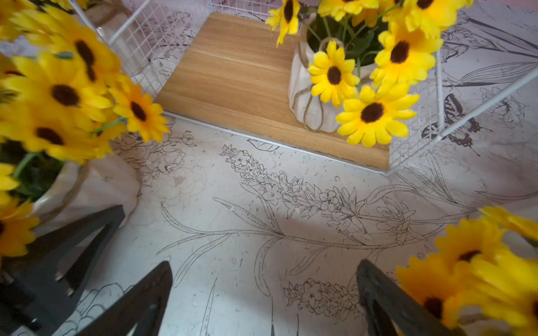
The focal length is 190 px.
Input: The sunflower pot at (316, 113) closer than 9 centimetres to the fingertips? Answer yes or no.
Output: No.
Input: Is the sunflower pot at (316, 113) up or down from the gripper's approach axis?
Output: Up.
